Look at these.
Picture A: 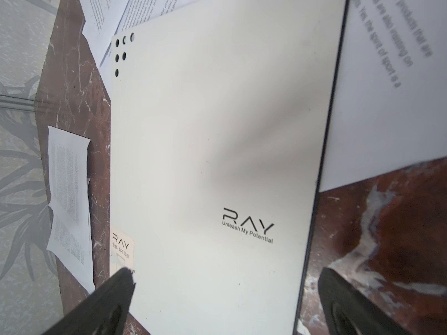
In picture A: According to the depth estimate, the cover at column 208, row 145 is 157 mm from the camera.
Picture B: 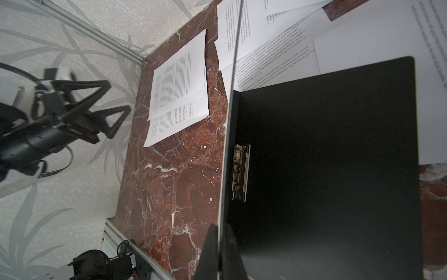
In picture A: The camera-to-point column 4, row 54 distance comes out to 499 mm.
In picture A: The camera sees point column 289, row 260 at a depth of 123 mm.
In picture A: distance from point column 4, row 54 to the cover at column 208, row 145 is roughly 714 mm
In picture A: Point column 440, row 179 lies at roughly 82 mm from the camera.
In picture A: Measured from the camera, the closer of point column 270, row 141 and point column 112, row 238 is point column 270, row 141.
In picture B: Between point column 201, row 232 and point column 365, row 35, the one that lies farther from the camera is point column 201, row 232.
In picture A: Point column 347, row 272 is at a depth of 104 mm.
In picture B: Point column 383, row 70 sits 193 mm from the camera.
